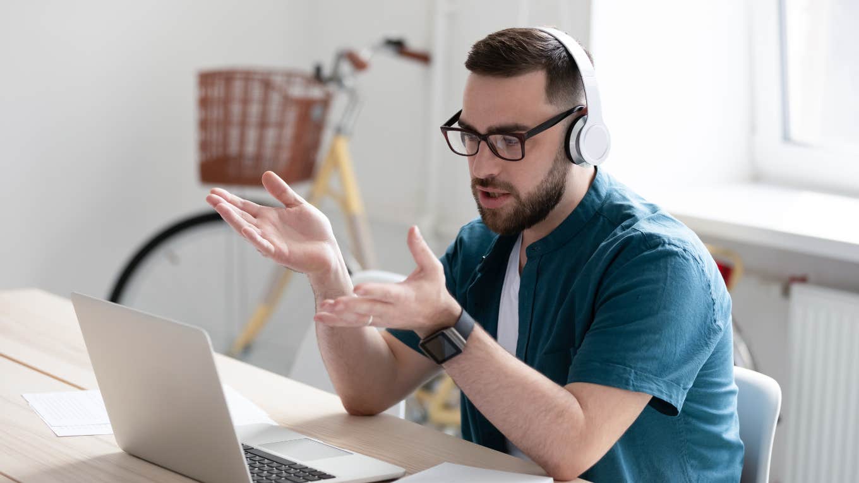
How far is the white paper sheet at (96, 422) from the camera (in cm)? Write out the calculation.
Opposite edges: (36, 414), (258, 406)
True size ≈ 31.0 cm
Size in the image = sqrt((258 - 36)^2 + (414 - 406)^2) = 222 px
Focal length ≈ 2020 px
Distance from the camera = focal length * true size / size in the image = 2020 * 31.0 / 222 = 282.1 cm
